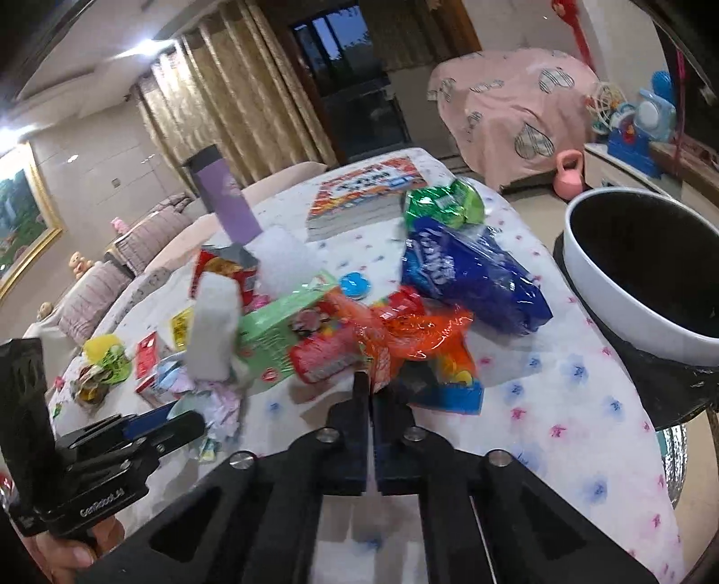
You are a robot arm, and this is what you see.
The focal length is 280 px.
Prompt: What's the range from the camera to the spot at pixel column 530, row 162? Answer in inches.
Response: around 40.4 in

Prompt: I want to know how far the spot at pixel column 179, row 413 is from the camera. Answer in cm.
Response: around 14.7 cm

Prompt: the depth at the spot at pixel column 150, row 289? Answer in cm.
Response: around 135.2 cm

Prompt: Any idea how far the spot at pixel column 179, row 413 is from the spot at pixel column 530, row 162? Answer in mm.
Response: around 1491 mm

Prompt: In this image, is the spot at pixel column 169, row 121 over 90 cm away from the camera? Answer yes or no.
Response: yes

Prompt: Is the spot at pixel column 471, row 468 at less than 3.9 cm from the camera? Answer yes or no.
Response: no

